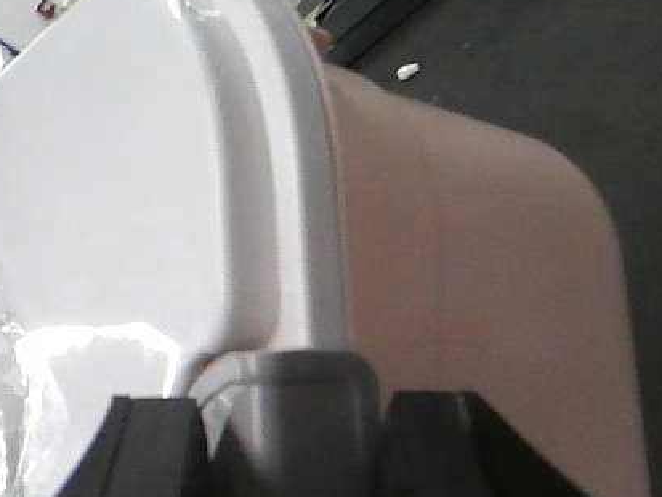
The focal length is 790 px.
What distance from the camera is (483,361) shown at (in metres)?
0.156

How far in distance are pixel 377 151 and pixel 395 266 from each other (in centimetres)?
2.2

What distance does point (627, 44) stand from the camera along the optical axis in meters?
0.620

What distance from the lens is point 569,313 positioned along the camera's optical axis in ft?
0.579

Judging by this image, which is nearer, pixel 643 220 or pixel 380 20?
pixel 643 220

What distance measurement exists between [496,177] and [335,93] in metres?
0.047

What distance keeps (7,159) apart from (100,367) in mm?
74

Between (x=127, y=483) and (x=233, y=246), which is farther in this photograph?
(x=233, y=246)

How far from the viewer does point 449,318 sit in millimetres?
148

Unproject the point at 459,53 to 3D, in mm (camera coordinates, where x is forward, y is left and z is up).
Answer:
(842, -134, 205)

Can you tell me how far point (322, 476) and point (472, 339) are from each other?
61 mm

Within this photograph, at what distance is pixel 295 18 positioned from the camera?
5.63 inches

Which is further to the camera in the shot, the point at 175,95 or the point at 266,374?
the point at 175,95

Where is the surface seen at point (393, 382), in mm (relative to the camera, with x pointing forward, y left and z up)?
(137, -11, -23)

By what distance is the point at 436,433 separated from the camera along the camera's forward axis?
9.8 cm

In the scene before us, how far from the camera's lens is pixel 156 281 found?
138 mm

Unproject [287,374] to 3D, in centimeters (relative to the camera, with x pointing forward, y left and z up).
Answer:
(10.7, 0.6, -1.7)

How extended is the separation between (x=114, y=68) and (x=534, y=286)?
9.9cm

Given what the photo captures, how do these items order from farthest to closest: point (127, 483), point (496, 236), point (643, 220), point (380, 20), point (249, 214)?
point (380, 20), point (643, 220), point (496, 236), point (249, 214), point (127, 483)

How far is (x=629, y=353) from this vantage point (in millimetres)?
197

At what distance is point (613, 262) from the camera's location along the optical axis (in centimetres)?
19.7

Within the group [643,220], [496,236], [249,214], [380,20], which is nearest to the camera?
[249,214]
